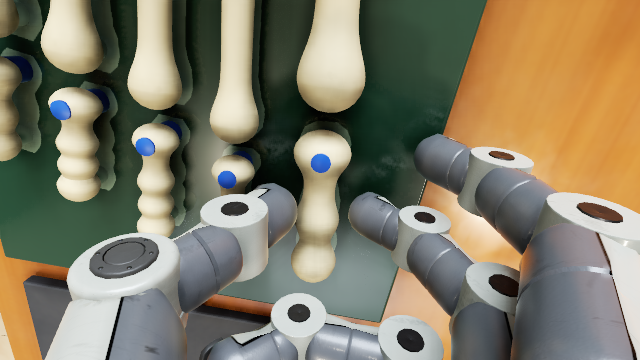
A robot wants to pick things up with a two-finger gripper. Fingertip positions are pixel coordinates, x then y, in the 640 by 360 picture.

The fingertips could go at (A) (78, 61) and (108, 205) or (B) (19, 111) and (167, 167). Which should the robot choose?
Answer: A

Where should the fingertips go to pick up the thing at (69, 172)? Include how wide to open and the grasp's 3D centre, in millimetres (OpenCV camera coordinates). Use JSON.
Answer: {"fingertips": [[56, 131], [129, 149]], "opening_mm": 36, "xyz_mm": [-112, -20, 164]}

